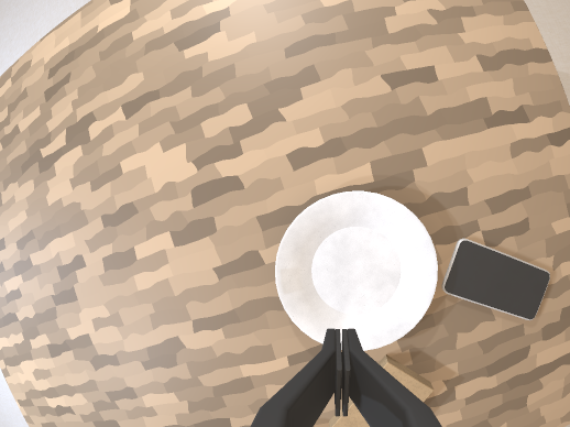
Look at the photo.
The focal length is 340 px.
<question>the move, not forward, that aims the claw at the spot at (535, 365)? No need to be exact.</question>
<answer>Translate 30 cm right and 18 cm down.</answer>
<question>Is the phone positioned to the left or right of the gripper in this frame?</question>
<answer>Right, that's it.</answer>
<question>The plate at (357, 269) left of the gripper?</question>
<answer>no</answer>
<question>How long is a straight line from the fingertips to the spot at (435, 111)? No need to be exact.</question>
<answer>35 cm from the fingertips.</answer>
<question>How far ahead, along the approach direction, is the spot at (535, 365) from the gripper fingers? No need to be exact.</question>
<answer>24 cm from the fingertips.</answer>
